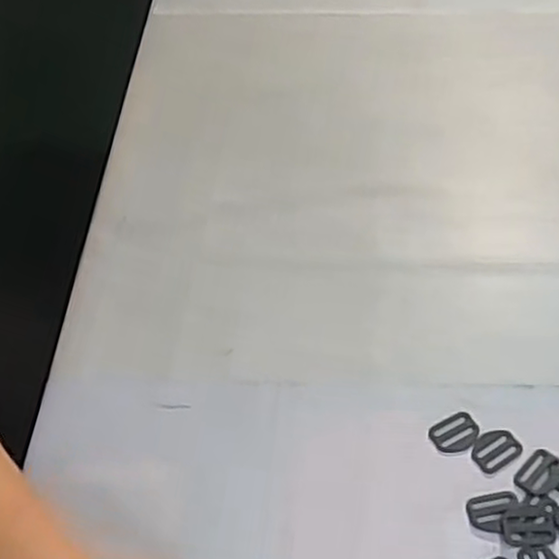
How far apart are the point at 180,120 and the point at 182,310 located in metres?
0.30

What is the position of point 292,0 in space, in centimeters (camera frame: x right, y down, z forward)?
(1.5, -31.6, 79.9)

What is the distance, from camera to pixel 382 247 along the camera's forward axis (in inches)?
22.71

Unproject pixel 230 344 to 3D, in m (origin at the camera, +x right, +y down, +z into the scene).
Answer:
(-0.036, 0.049, 0.532)

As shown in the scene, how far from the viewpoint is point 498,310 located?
52.7cm

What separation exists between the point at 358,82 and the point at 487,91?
0.449 ft

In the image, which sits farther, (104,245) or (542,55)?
(542,55)

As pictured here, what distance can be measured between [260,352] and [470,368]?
154 mm

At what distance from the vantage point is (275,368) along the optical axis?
51.6 centimetres

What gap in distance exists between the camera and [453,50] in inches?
29.42

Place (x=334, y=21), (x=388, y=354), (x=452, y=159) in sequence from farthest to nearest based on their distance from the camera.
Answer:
1. (x=334, y=21)
2. (x=452, y=159)
3. (x=388, y=354)

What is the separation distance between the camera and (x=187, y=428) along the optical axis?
48.4cm

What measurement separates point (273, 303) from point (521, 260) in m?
0.20

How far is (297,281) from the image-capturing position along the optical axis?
1.851 ft

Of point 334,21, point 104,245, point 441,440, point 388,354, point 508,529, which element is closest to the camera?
point 508,529

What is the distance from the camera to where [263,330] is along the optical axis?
0.54 metres

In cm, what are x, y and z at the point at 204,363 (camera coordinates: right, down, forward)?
(-5.5, 6.2, 52.3)

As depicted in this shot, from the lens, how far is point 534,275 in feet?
1.79

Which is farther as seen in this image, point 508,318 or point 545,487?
point 508,318

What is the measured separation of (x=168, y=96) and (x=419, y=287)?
0.41 metres

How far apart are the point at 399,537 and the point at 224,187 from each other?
342 millimetres

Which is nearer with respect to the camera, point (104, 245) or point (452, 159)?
point (104, 245)

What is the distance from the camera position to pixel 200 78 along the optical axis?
2.605 feet
